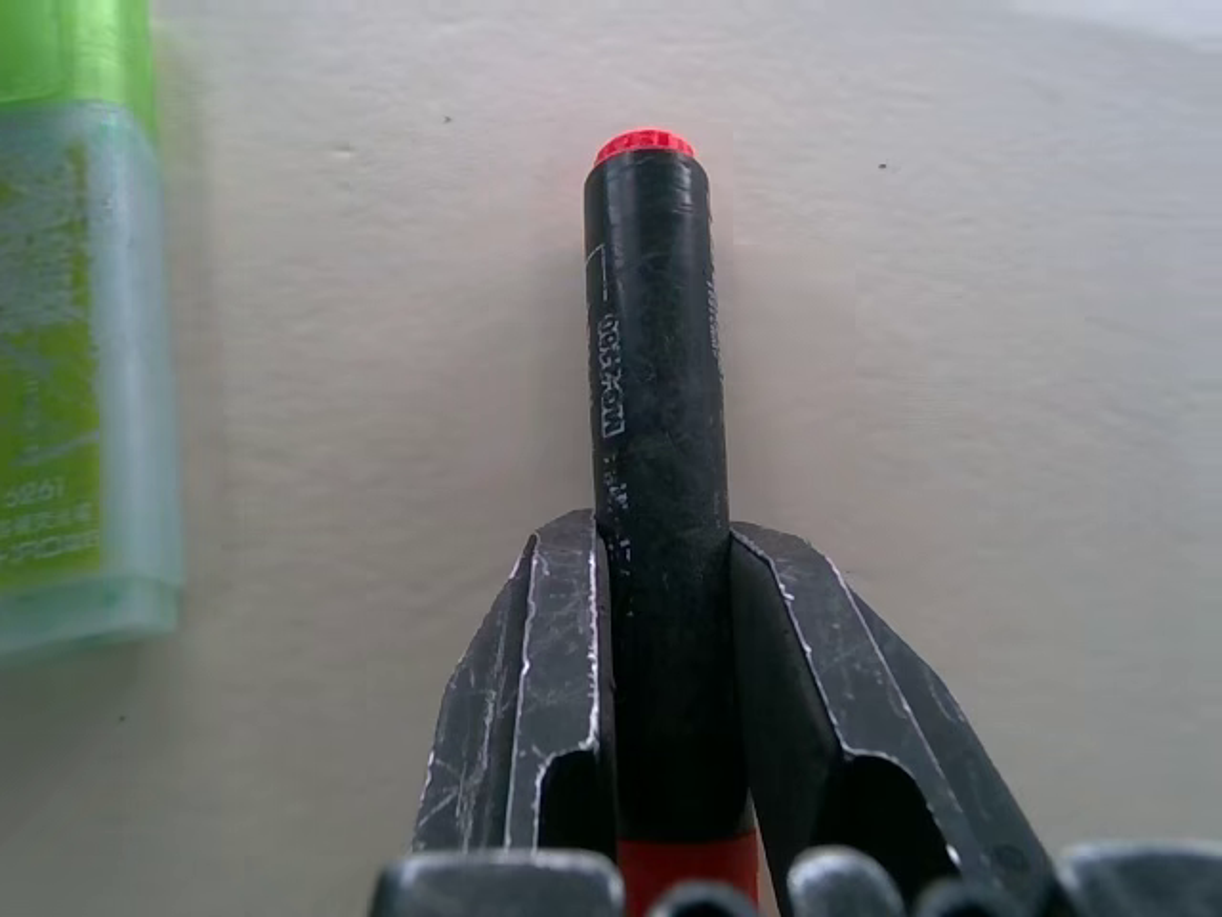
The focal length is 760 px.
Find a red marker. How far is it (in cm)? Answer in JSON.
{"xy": [655, 476], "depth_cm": 9.1}
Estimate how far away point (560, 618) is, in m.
0.07
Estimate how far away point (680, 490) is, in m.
0.09
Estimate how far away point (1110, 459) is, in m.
0.12
